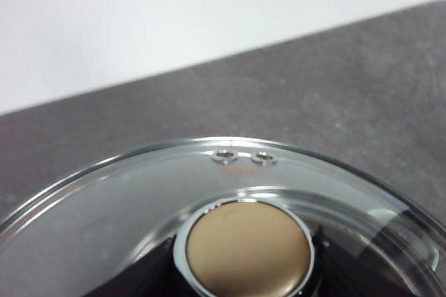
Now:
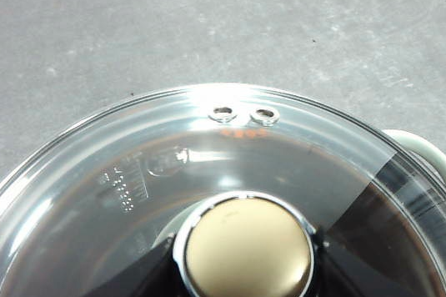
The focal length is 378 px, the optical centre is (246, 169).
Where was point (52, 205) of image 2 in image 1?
hidden
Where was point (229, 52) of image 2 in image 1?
hidden
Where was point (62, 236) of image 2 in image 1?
hidden
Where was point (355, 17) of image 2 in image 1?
[353, 115]
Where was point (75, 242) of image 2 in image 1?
hidden
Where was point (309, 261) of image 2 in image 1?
moved
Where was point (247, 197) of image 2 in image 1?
moved
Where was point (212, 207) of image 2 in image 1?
moved
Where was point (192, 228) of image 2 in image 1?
moved
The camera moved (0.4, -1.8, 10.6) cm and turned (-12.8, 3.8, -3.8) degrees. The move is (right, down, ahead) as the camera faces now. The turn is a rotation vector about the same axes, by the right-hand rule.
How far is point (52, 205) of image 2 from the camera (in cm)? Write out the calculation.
Same point in image 1: hidden, so can't triangulate
Depth ≈ 16.9 cm
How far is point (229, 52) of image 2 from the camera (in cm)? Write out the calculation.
Same point in image 1: hidden, so can't triangulate
Depth ≈ 43.9 cm
